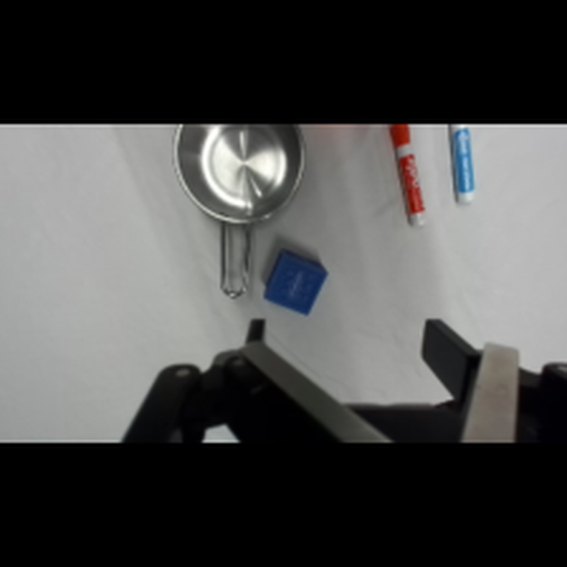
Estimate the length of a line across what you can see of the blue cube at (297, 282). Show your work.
True span ≈ 5.5 cm
Edges: (273, 272), (317, 290)
Span in the image = √((317 - 273)² + (290 - 272)²) = 48 px
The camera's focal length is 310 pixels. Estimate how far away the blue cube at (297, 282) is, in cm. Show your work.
Depth = focal length × true span / span in the image = 310 × 5.5 / 48 = 35.5 cm
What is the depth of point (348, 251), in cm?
39.0
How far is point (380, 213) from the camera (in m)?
0.380
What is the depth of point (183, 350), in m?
0.416
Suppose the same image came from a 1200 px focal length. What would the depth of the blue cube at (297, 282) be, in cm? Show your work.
Depth = focal length × true span / span in the image = 1200 × 5.5 / 48 = 137.5 cm
